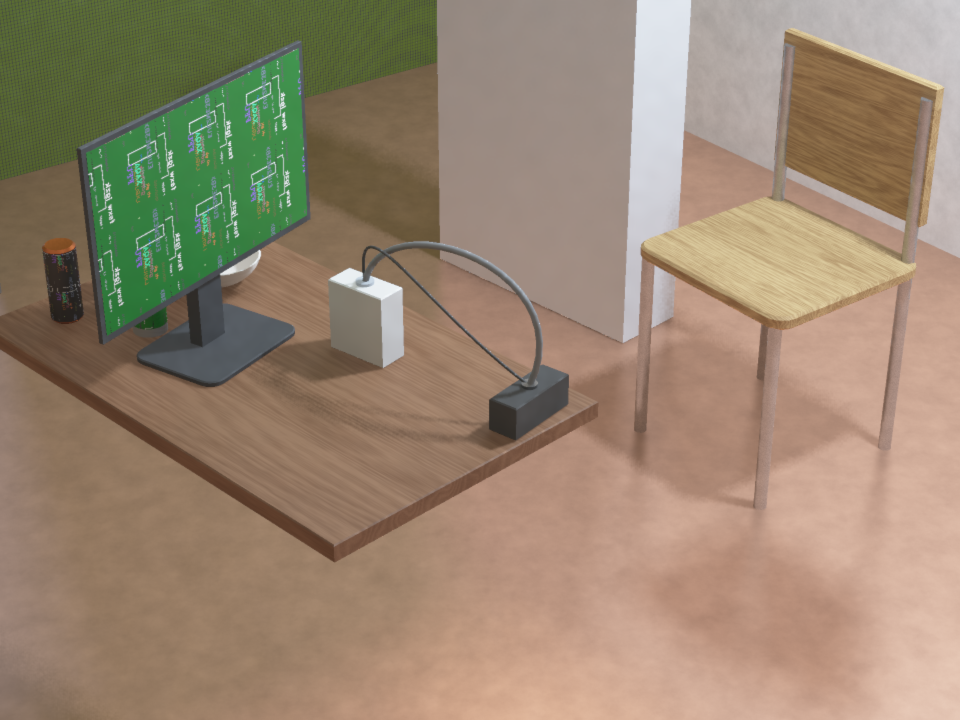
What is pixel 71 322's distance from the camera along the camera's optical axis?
3.070 m

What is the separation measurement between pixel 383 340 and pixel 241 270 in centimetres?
35.1

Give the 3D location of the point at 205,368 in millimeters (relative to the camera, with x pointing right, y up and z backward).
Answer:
(-425, -13, -2928)

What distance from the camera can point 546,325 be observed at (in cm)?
464.2

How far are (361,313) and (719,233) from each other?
1.331 m

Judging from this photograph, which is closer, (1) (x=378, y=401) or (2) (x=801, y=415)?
(1) (x=378, y=401)

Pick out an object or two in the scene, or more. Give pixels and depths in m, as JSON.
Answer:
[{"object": "can", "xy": [63, 280], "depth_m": 3.029}]

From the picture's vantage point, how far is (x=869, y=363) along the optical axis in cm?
447.9

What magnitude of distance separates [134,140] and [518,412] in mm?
675

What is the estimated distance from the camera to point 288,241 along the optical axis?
5.046m

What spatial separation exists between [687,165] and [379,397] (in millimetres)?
2777

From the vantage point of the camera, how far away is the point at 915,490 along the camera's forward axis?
13.164 feet

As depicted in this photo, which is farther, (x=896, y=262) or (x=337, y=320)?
(x=896, y=262)

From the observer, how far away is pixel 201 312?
9.706ft

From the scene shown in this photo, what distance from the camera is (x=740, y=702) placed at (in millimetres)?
3419

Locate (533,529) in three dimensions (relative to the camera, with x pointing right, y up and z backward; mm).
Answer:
(110, -349, -3890)

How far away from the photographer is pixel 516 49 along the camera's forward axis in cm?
445.8

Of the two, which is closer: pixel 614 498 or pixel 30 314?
pixel 30 314
